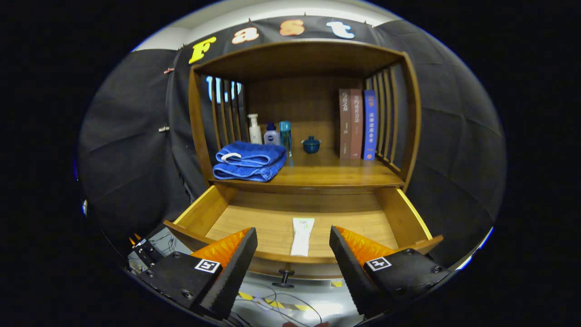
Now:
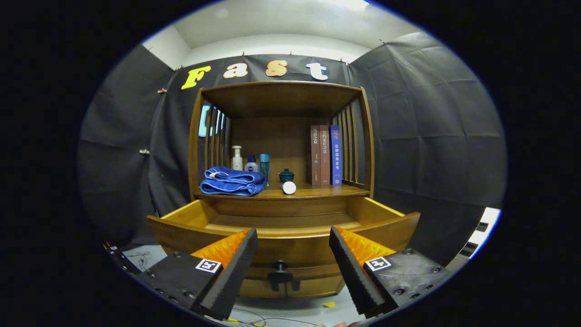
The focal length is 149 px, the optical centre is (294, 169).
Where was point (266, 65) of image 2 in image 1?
[279, 26]
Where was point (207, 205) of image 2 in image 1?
[224, 187]
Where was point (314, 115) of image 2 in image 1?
[344, 75]
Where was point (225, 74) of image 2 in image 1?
[233, 40]
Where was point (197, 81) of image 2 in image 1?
[204, 52]
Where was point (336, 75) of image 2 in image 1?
[364, 34]
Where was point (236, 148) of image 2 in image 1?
[252, 117]
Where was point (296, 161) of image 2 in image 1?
[324, 126]
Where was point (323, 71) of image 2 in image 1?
[347, 30]
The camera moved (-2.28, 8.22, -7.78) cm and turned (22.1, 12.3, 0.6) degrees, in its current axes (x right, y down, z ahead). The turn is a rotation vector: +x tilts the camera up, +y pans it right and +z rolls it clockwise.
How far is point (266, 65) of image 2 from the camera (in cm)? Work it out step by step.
In image 1: (279, 26)
Lens distortion: too large to triangulate
Depth by eye ≈ 100.5 cm
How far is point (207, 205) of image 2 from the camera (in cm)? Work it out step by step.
In image 1: (224, 187)
Lens distortion: too large to triangulate
Depth by eye ≈ 39.2 cm
